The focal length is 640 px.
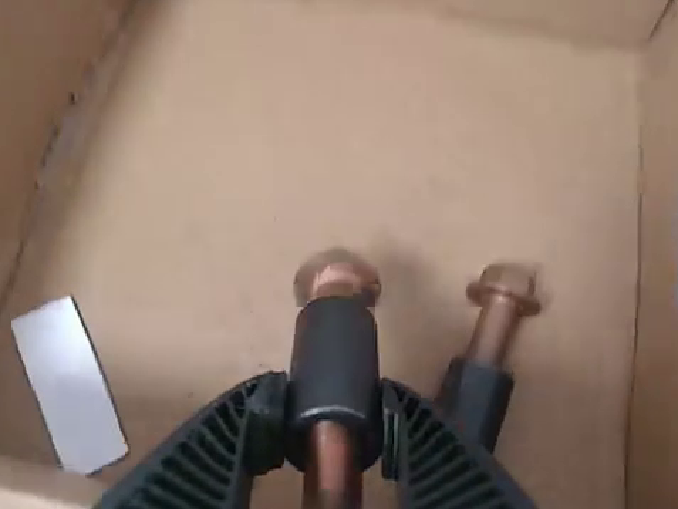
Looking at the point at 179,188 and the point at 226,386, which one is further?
the point at 179,188

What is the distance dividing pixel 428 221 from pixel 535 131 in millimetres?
50

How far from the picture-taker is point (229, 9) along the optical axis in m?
0.233

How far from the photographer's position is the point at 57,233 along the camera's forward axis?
0.650 feet

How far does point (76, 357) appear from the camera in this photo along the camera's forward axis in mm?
182

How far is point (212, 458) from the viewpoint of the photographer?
0.103 metres

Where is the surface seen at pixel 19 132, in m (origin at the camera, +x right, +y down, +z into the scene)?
(-0.095, -0.036, 0.198)

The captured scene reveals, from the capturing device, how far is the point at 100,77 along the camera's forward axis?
221mm

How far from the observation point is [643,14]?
0.213 meters

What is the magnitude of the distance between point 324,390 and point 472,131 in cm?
12.3

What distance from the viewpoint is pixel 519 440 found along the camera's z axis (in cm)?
17.0

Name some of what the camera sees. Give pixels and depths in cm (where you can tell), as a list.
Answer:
- held bolt (334, 280)
- cardboard box (323, 128): 21.3 cm
- held sleeve (334, 361)

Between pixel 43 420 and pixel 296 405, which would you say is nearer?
pixel 296 405

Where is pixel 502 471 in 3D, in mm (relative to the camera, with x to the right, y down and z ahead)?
(25, 34, 98)

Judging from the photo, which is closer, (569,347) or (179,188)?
(569,347)

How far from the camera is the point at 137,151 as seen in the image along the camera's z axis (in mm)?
210

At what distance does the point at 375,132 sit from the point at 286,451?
0.121m

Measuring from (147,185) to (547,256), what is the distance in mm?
126
